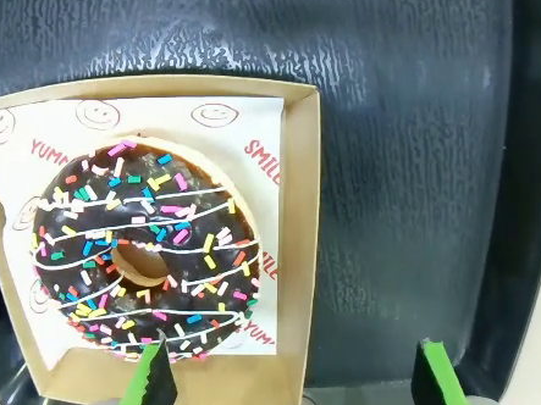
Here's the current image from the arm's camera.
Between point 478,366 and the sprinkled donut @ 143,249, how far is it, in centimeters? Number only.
18.5
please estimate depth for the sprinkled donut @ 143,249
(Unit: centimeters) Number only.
15.3
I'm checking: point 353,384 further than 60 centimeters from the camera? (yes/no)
no
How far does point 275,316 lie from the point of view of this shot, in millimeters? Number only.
175
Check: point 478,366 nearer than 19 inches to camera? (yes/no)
yes
